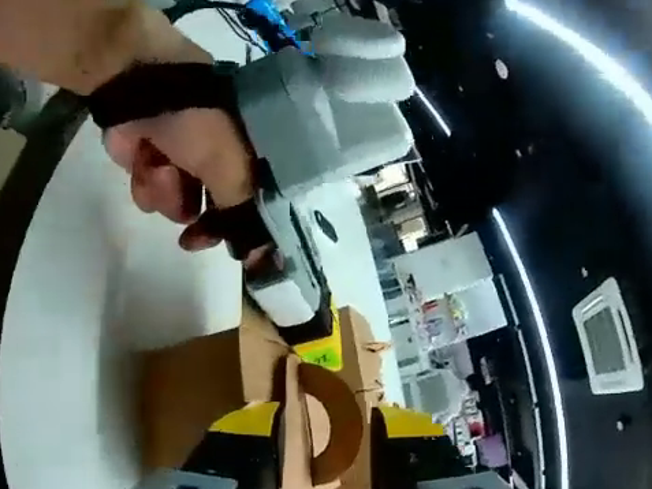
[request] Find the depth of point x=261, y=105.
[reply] 4.1 in.
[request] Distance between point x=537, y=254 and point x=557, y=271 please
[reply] 15.9 in.
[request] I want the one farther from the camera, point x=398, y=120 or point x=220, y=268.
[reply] Point x=220, y=268.
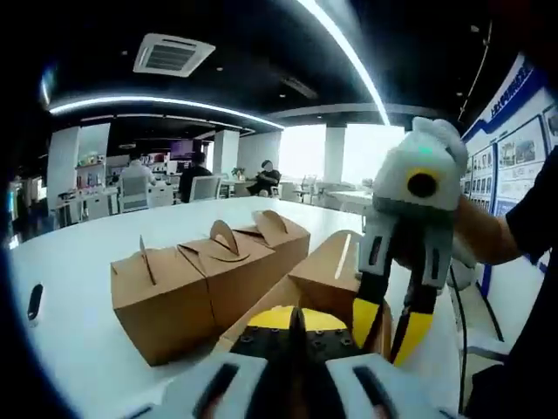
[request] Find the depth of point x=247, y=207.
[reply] 37.2 in.
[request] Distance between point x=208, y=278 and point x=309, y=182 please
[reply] 177.7 in.
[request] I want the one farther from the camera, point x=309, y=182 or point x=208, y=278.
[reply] Point x=309, y=182.
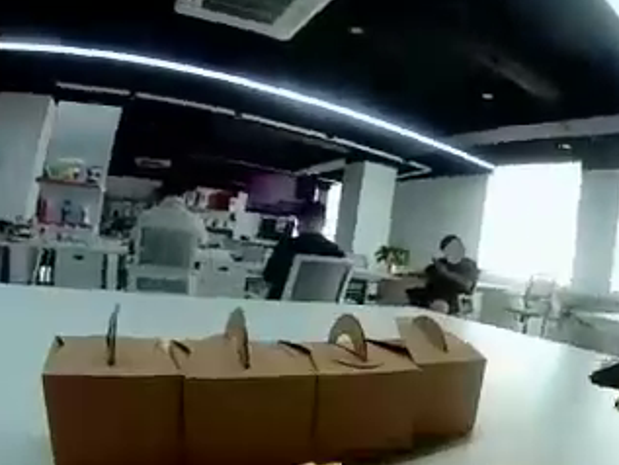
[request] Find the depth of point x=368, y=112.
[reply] 174.6 in.
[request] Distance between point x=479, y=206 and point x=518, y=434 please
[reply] 198.8 in.
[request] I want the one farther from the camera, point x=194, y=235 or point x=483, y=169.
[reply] Point x=483, y=169.
